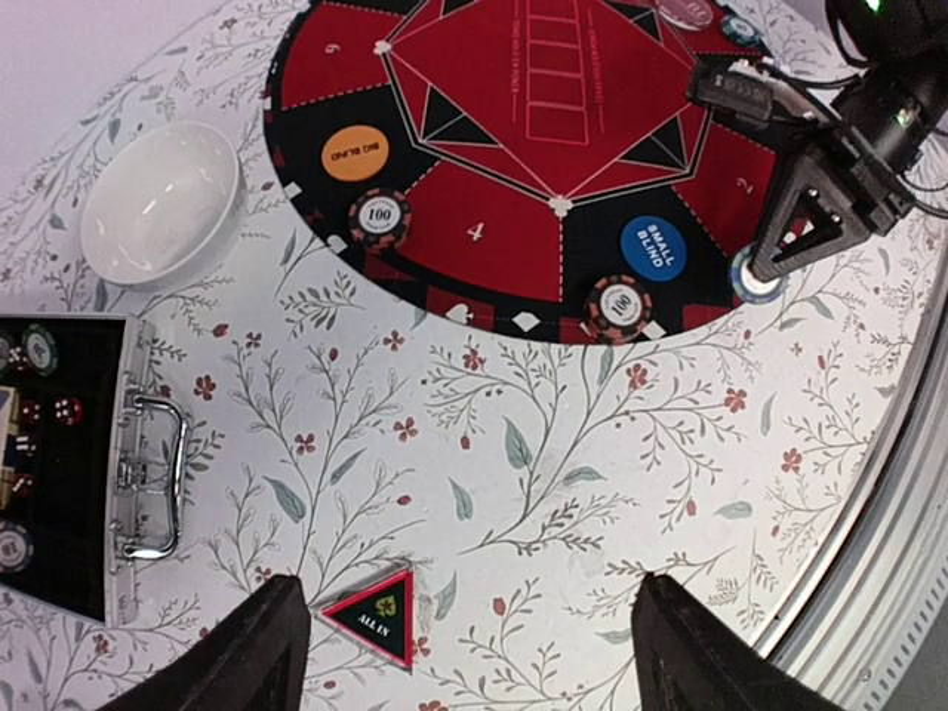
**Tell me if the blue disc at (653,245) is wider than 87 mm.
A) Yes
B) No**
B

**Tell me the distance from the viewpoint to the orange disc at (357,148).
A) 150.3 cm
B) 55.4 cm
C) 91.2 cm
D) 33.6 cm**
D

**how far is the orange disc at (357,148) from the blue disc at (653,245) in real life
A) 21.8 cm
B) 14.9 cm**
A

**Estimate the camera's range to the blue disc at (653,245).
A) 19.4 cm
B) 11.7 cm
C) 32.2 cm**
C

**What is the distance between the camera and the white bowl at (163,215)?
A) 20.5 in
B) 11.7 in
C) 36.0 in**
B

